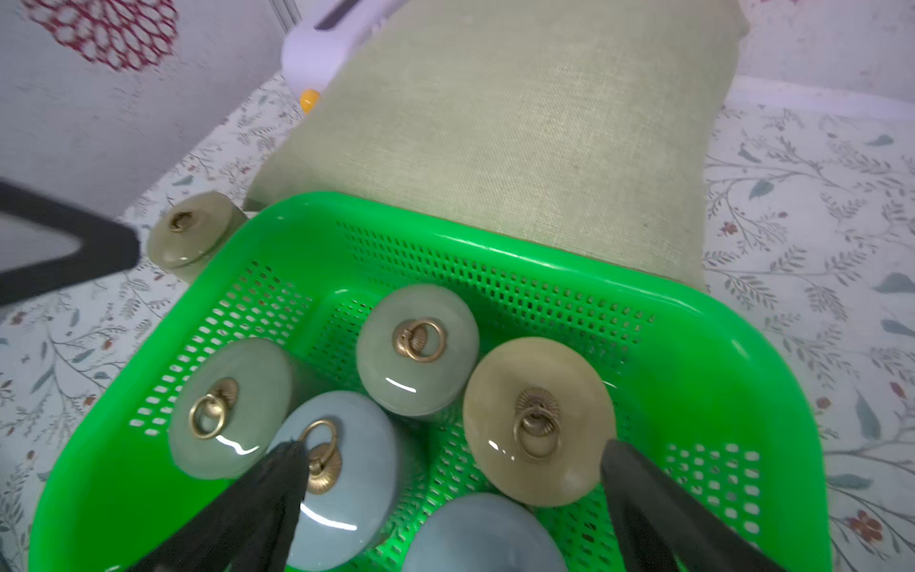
the basket @ (743, 337) left/right from fingers - Right 15.4 centimetres.
left or right from the fingertips to the beige tea canister @ (540, 421) - Right.
remaining stroke from the jaw tips to the beige tea canister @ (540, 421) - 5.0 centimetres.
the basket @ (743, 337) forward distance from tips along the gripper's axis - 7.8 centimetres.
